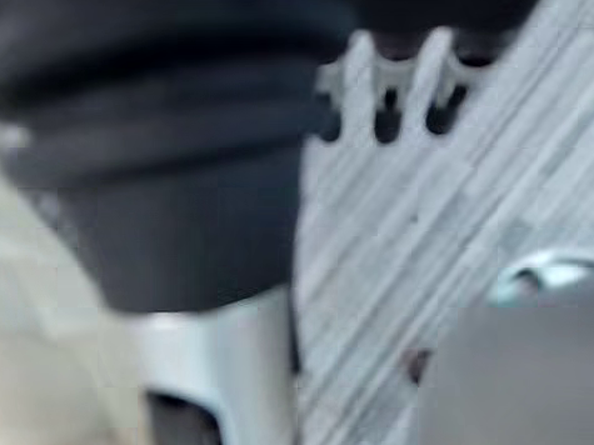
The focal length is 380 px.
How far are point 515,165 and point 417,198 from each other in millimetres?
156

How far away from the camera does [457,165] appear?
0.59 m

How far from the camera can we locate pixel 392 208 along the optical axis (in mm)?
621

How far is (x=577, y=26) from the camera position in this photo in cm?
57.0

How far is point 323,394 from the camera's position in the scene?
586mm

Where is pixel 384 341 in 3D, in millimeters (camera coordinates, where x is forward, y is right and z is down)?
(567, 135, 183)

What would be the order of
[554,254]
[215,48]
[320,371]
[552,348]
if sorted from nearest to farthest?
[215,48] < [552,348] < [554,254] < [320,371]

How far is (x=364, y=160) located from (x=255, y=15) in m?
0.65

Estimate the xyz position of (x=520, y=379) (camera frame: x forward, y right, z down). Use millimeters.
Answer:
(66, 41, 29)

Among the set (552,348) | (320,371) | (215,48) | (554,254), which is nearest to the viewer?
(215,48)

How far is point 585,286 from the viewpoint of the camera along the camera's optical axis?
0.235ft

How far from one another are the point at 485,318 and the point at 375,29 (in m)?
0.07

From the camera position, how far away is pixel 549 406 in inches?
2.36

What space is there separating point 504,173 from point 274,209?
60.6cm

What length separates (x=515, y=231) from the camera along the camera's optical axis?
0.53m

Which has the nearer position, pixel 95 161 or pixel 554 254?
pixel 95 161

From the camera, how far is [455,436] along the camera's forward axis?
2.65 inches

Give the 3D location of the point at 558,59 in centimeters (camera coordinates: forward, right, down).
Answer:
(56.9, 42.0, -26.3)

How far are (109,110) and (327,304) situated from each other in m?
0.60

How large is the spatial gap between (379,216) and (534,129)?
0.28m

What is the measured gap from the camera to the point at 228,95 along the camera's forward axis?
0.149 ft

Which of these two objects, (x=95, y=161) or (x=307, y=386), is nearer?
(x=95, y=161)

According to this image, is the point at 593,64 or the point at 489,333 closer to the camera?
the point at 489,333
